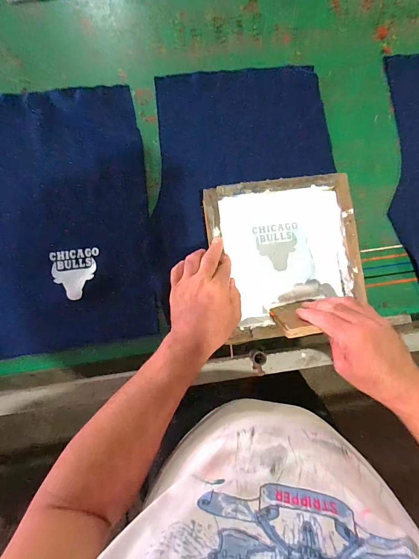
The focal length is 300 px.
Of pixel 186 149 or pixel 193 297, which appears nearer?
pixel 193 297

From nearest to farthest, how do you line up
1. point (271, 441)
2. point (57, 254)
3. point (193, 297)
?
point (271, 441) → point (193, 297) → point (57, 254)

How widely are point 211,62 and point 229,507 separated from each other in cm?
69.7

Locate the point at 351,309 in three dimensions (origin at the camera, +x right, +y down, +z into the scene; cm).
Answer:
(18.5, 3.9, 39.8)

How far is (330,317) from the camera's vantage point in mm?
393

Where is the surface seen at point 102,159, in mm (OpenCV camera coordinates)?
(-192, -216, 548)

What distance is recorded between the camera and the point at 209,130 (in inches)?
22.39

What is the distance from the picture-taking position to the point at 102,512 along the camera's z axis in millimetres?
341

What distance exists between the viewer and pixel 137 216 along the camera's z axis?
54.0cm

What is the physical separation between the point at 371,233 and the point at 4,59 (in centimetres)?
75.0

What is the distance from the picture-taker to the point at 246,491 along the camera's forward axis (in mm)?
285

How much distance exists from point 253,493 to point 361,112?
0.650 metres

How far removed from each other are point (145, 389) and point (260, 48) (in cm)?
65.3

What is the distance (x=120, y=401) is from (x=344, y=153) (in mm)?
559

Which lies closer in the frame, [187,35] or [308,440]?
[308,440]

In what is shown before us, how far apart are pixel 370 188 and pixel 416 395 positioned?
1.173ft

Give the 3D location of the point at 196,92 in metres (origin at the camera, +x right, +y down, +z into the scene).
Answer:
(-0.025, -0.353, 0.574)

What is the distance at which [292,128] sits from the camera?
22.67 inches

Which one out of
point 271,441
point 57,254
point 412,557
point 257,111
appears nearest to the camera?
point 412,557

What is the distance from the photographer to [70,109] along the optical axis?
552 millimetres

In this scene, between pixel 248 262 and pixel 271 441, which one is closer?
pixel 271 441

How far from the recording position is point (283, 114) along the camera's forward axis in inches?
22.69

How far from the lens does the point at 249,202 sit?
553 millimetres
